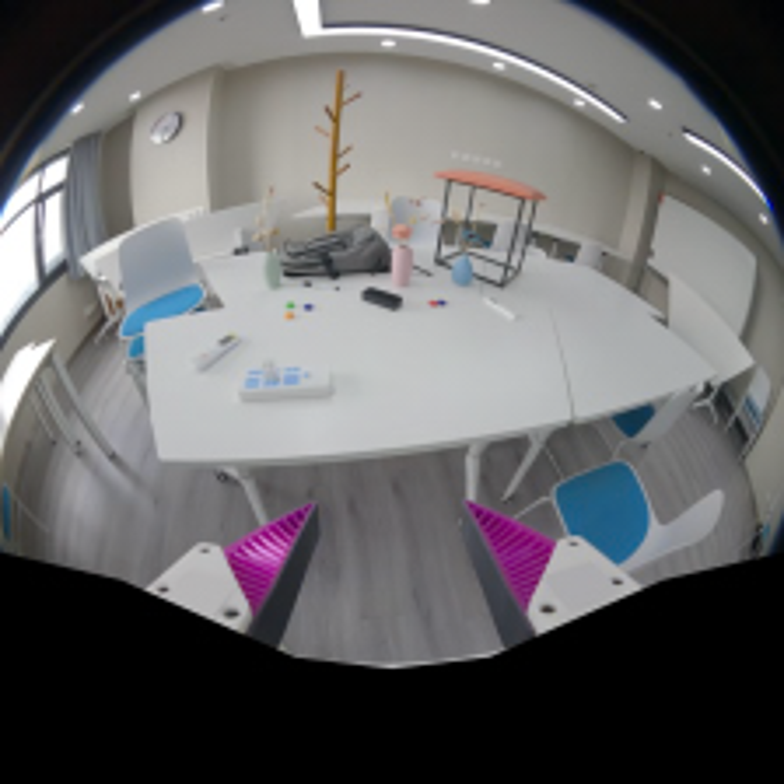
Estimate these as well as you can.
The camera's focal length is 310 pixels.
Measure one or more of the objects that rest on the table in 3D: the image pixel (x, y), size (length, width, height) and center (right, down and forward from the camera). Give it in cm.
1. white power strip: [264, 383], [20.8, 7.8, 6.2], [-23.5, -2.8, 65.1] cm

